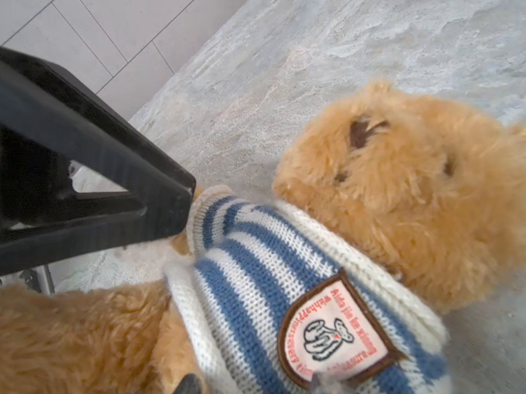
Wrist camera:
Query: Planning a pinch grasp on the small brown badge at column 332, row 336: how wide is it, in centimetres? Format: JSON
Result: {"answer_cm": 3.4}
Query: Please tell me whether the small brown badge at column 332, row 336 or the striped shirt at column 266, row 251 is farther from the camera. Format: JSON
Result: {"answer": "striped shirt"}
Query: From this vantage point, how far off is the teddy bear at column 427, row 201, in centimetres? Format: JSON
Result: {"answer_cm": 11.4}
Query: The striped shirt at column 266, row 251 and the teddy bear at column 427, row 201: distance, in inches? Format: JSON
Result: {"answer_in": 2.6}
